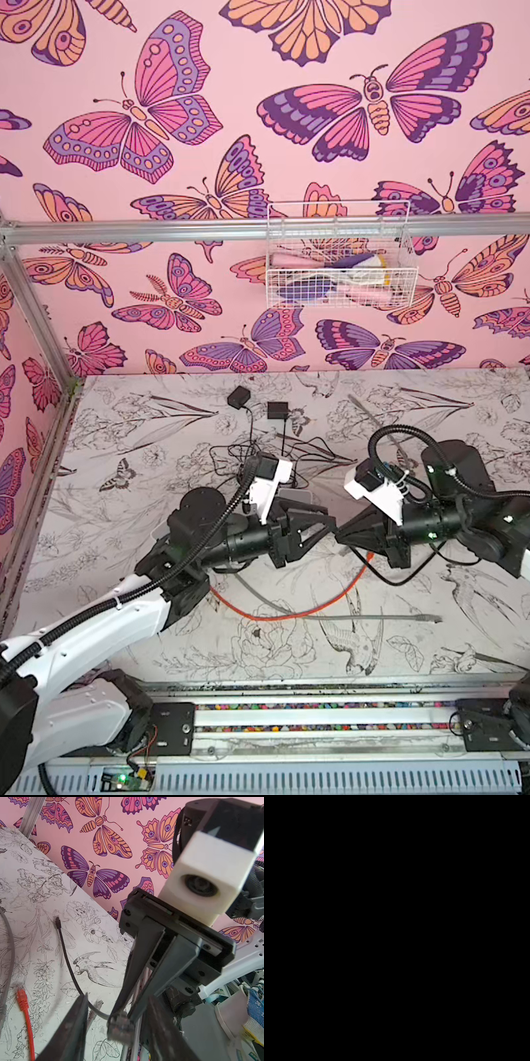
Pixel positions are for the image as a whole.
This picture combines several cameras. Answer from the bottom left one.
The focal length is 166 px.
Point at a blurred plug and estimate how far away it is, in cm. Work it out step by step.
Position in the image: (120, 1023)
Endpoints: (107, 1026), (134, 1029)
Apparent size = √((134 − 107)² + (1029 − 1026)²) = 27 px
True size ≈ 1.8 cm
Distance = focal length × true size ÷ apparent size = 166 × 1.8 ÷ 27 = 11.1 cm
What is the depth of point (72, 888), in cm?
65.5
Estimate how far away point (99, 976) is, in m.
0.440
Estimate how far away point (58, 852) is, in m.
0.739
